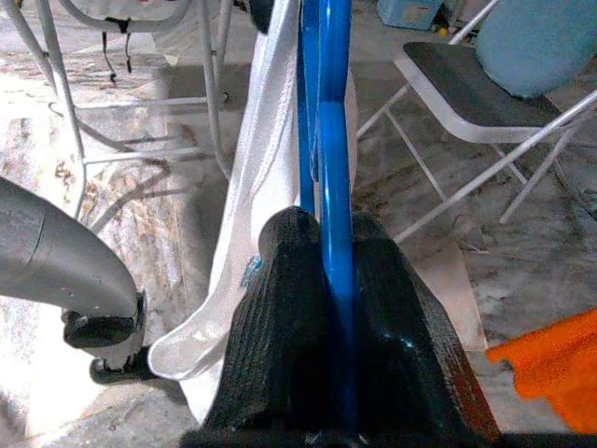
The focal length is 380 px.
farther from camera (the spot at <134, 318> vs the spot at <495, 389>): The spot at <495, 389>
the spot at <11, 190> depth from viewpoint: 32.4 centimeters
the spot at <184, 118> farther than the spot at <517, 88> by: 36.5 centimeters
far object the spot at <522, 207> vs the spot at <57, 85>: The spot at <522, 207>
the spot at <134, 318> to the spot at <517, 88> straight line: 94.6 centimeters
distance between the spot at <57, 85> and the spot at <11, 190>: 66.0 centimeters
